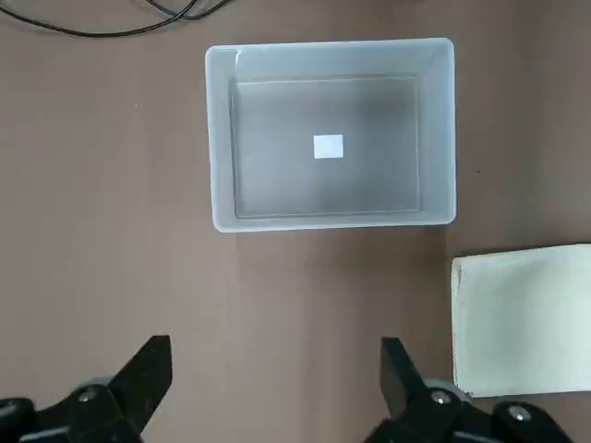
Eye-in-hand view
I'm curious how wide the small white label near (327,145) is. 4.5 cm
